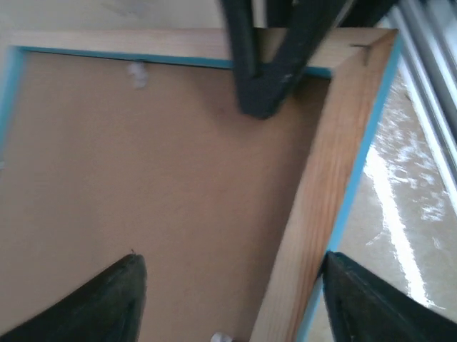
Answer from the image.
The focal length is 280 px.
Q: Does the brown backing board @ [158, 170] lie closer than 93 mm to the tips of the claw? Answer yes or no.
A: Yes.
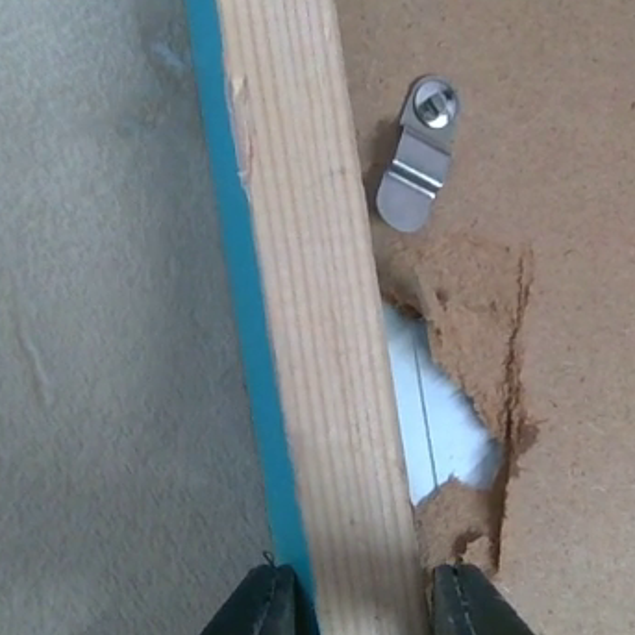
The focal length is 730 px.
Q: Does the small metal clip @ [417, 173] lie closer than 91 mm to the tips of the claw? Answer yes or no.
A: Yes.
